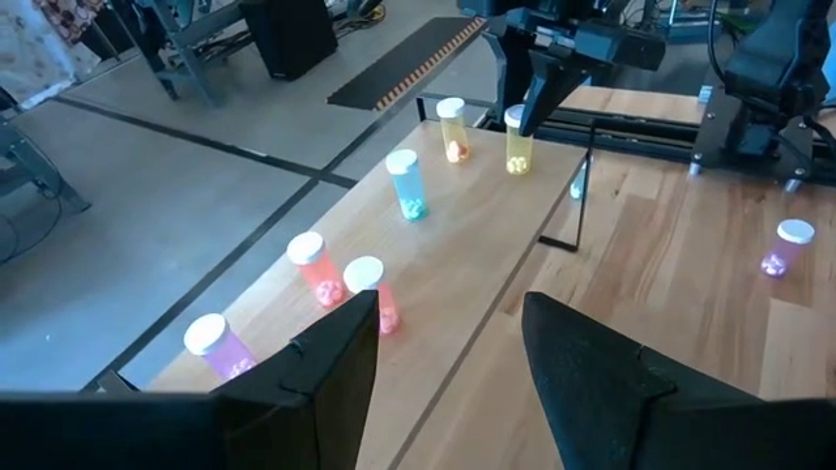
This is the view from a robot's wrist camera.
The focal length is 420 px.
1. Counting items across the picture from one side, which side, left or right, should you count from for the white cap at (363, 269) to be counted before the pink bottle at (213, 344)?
right
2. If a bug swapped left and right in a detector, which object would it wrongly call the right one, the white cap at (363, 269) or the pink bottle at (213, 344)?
the pink bottle
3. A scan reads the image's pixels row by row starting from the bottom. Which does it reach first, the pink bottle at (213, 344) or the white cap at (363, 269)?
the pink bottle
